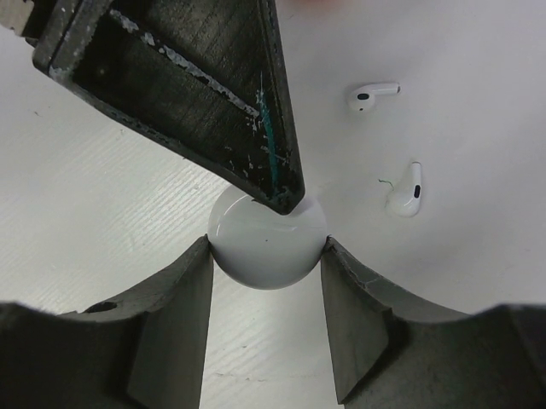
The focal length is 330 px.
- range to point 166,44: 94 millimetres
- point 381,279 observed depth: 94 millimetres
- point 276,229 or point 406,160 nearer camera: Point 276,229
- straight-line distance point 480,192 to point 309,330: 133 millimetres
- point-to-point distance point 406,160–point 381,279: 129 millimetres
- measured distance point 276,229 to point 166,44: 72 millimetres
